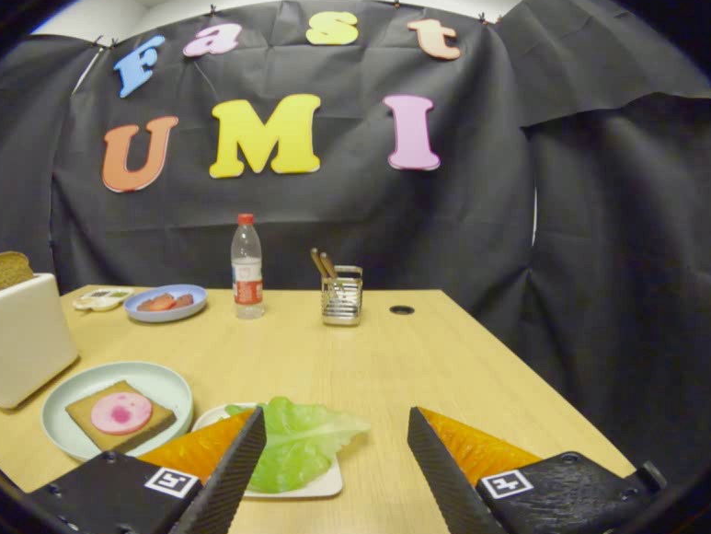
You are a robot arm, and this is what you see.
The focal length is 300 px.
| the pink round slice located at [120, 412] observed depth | 20.5 centimeters |
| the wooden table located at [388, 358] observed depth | 43.1 centimeters |
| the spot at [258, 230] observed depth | 88.8 centimeters |
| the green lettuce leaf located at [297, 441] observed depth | 22.1 centimeters |
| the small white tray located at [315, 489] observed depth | 17.1 centimeters |
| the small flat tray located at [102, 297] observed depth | 59.9 centimeters |
